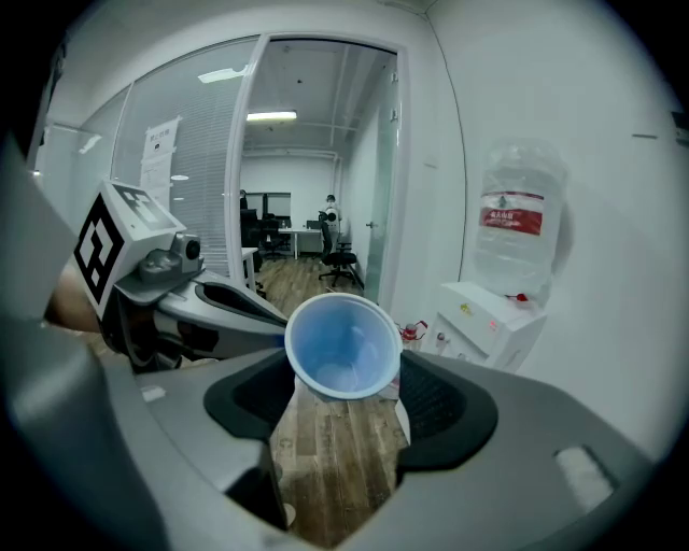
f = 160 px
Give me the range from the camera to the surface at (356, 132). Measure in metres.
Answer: It's about 2.838 m away.
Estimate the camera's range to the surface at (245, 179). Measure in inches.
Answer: Estimated at 147.3 in.
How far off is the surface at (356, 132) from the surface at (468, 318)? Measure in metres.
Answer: Somewhere around 3.962 m.
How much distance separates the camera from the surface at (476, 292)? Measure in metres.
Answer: The depth is 0.432 m.
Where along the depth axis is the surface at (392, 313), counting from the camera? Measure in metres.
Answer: Approximately 1.081 m.
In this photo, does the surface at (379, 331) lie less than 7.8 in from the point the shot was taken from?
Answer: yep
